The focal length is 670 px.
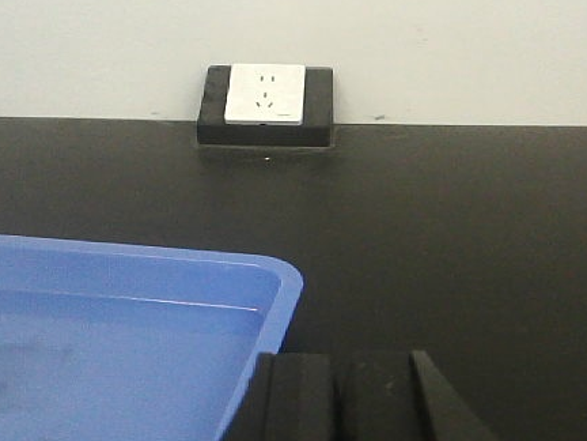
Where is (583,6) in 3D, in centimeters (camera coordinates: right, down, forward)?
(32.7, -24.2, 74.3)

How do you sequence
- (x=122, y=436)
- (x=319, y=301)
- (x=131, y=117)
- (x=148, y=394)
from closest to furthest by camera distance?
(x=122, y=436)
(x=148, y=394)
(x=319, y=301)
(x=131, y=117)

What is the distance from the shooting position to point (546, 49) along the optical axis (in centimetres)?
76.6

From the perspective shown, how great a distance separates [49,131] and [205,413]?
52.7cm

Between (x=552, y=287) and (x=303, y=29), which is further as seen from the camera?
(x=303, y=29)

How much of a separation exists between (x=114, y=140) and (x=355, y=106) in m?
0.28

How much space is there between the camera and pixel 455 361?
39.1 centimetres

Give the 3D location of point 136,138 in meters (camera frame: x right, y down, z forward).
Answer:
(-0.172, -0.091, 0.756)

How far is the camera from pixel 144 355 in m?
0.41

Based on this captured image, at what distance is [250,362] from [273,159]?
0.37 meters

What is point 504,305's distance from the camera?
44.4cm

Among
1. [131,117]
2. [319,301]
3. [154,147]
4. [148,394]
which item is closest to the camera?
[148,394]

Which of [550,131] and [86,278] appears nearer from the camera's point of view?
[86,278]

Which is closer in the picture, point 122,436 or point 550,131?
point 122,436

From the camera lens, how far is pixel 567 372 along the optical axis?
37.8 centimetres

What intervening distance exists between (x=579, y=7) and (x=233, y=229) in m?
0.48

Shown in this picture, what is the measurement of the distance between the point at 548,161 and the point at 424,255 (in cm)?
24.2

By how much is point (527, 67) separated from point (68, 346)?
60.3cm

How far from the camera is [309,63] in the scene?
2.625 feet

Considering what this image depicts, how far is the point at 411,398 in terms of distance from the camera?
0.323ft

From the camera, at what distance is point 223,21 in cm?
79.0

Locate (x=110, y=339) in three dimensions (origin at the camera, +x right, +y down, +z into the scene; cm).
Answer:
(-11.2, 7.3, 42.2)

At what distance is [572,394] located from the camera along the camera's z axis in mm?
362
